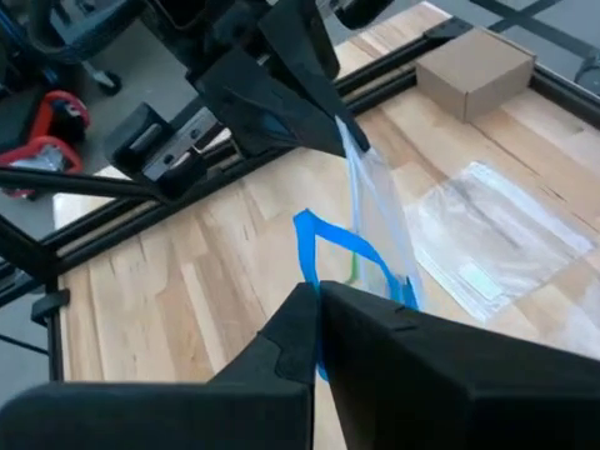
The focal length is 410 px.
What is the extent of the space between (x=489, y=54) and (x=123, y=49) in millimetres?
2506

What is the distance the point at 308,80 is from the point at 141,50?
2.607 m

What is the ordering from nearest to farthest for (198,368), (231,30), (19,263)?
(231,30)
(198,368)
(19,263)

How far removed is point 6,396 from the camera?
4.372 feet

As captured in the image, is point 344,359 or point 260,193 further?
point 260,193

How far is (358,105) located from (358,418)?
599 millimetres

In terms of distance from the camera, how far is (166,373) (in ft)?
1.508

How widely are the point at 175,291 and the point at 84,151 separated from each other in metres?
1.753

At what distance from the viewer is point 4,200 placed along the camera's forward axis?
1.929 metres

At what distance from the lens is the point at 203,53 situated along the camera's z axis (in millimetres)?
205

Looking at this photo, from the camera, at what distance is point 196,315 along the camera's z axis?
19.44 inches

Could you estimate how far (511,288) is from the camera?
42.4 centimetres

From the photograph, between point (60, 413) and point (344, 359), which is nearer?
point (60, 413)

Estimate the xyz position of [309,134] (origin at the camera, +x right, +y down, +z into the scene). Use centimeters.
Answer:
(0.4, -4.3, 19.1)

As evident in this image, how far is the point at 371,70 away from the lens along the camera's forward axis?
64.6 centimetres

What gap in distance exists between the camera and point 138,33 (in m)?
2.548

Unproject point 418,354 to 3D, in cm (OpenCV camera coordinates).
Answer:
(1.6, 1.8, 5.6)
